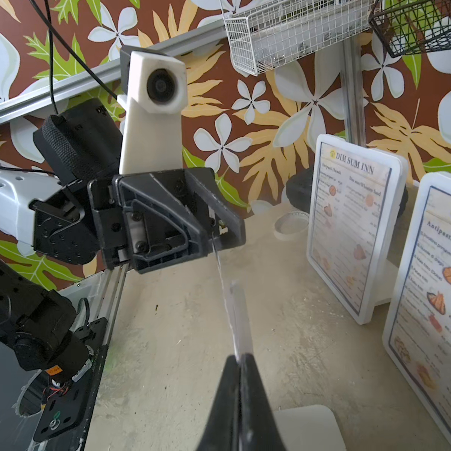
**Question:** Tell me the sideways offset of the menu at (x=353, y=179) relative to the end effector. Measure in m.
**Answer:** 0.146 m right

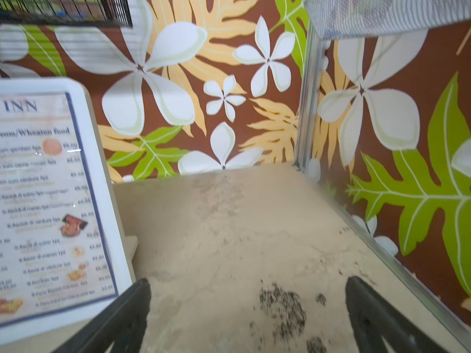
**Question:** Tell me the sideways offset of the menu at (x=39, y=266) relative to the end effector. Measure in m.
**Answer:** 0.201 m left

